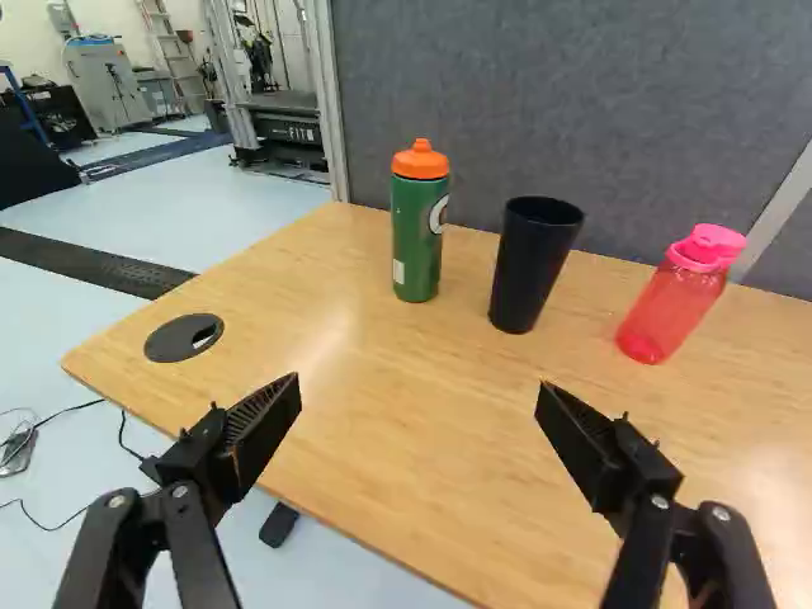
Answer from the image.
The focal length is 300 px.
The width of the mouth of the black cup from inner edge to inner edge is 8 centimeters.
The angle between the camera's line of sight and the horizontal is 40°.
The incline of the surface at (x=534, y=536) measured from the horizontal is 0°.
